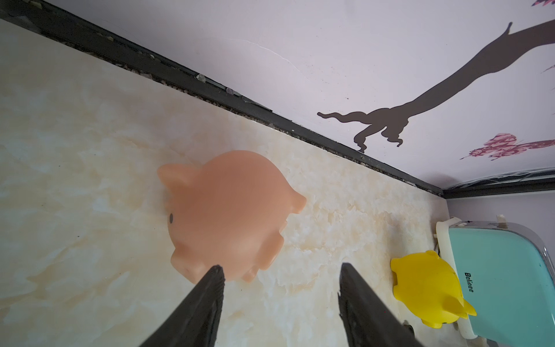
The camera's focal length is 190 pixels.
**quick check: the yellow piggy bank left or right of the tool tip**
Right

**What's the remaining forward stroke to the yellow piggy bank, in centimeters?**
Approx. 15.6 cm

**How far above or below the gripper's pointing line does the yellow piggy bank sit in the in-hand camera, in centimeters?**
Down by 25.8 cm

